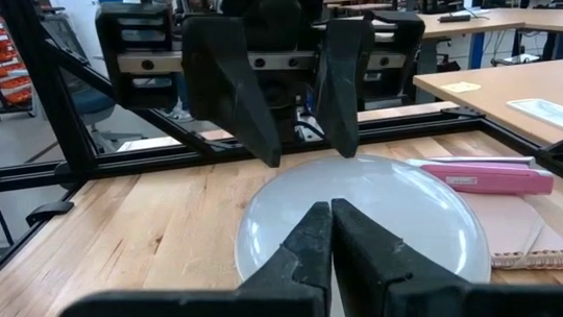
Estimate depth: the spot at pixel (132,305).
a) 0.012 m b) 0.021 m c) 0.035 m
c
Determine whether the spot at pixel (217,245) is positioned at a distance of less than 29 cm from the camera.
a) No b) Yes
a
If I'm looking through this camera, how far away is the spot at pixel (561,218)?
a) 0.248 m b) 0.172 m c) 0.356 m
c
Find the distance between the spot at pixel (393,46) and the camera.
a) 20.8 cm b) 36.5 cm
a
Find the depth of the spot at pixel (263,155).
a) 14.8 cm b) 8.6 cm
a
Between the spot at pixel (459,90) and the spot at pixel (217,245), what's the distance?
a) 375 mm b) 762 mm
b
